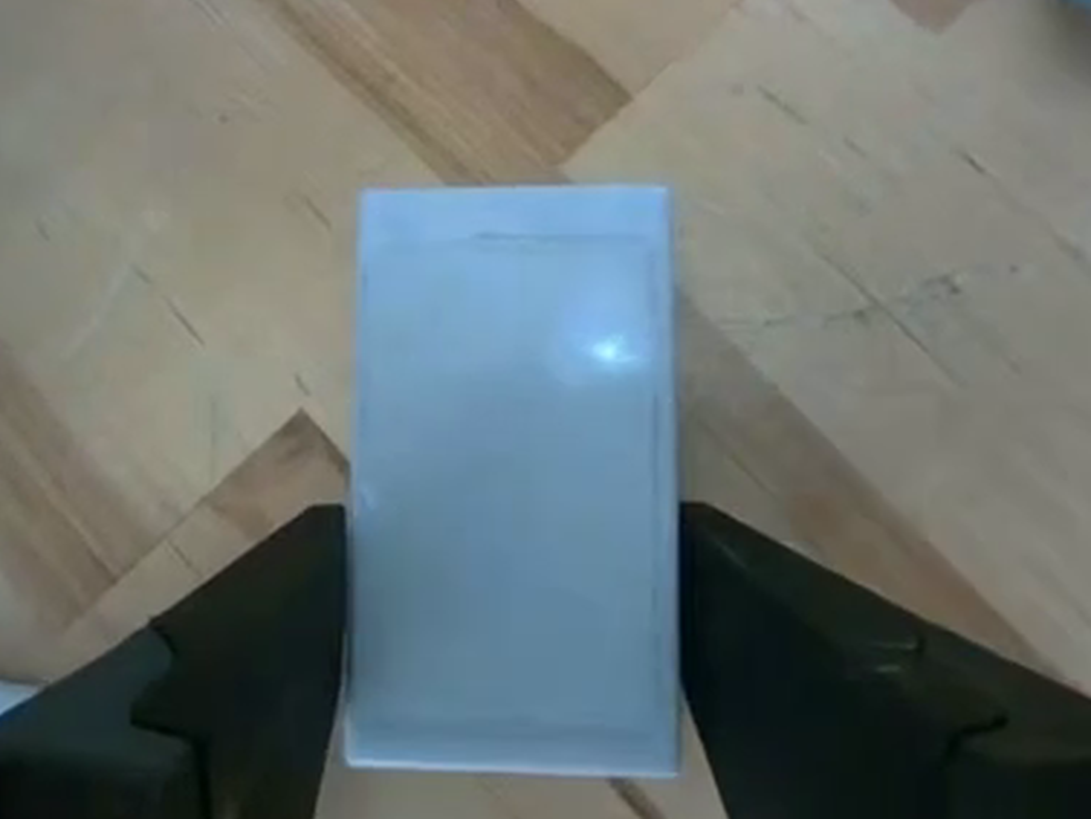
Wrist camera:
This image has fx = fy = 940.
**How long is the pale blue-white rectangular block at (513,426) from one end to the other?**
58 mm

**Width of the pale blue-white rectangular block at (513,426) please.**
33 mm

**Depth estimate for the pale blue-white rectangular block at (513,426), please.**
95 mm

